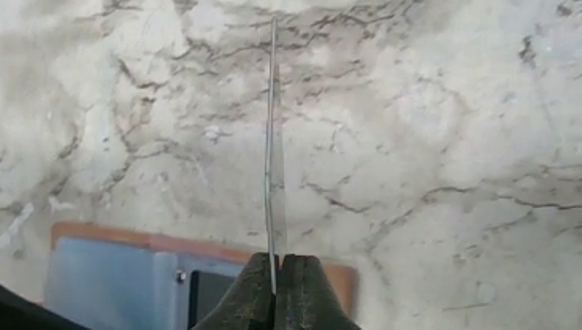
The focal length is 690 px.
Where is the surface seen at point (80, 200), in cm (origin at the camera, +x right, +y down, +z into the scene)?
(-10.1, 1.7, 33.4)

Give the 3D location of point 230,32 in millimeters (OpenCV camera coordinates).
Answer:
(-25, -55, 291)

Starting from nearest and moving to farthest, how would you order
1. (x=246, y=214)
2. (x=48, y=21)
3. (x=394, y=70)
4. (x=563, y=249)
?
(x=563, y=249), (x=394, y=70), (x=246, y=214), (x=48, y=21)

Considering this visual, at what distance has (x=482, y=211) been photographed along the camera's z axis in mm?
238

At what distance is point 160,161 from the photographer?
12.18 inches

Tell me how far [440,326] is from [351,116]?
0.085 metres

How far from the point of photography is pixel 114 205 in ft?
1.059

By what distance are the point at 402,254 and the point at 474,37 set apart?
3.24 inches

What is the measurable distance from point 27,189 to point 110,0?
0.105 metres

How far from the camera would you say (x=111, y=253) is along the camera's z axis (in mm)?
316

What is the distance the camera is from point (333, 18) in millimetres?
268

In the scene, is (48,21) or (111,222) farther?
(48,21)

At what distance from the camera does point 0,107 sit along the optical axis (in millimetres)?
362

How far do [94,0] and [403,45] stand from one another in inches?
6.22

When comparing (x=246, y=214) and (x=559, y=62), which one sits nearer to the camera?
(x=559, y=62)

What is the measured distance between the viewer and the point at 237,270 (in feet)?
0.919

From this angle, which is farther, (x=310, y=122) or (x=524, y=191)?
(x=310, y=122)

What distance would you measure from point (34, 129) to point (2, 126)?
0.024 metres

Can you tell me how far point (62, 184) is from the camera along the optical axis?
339 mm

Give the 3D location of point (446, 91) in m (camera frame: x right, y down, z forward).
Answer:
(0.056, -0.026, 0.245)

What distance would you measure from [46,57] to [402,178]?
195 mm

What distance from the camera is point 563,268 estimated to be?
224 millimetres

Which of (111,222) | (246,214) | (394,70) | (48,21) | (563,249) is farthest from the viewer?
(48,21)
